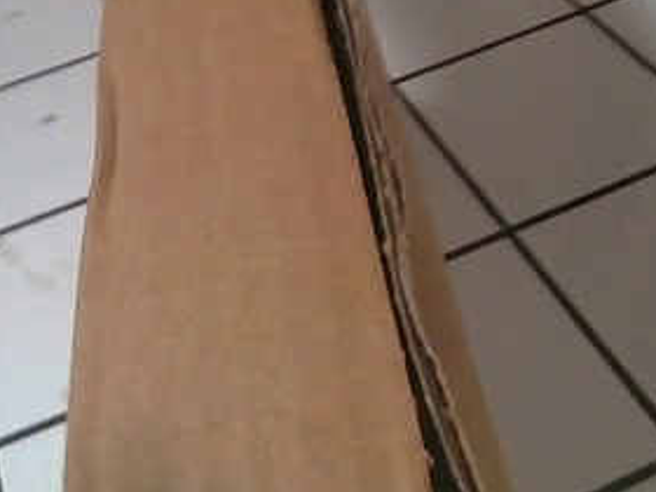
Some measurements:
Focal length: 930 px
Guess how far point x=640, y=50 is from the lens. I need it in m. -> 0.409m
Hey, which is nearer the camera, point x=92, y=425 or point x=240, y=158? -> Point x=92, y=425
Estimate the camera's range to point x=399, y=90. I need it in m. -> 0.411m
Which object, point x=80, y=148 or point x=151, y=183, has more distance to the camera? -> Point x=80, y=148
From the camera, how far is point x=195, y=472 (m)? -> 0.112m
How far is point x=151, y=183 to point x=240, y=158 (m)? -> 0.015m
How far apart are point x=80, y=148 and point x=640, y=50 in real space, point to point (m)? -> 0.253m
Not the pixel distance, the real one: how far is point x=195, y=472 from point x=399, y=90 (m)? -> 0.318m
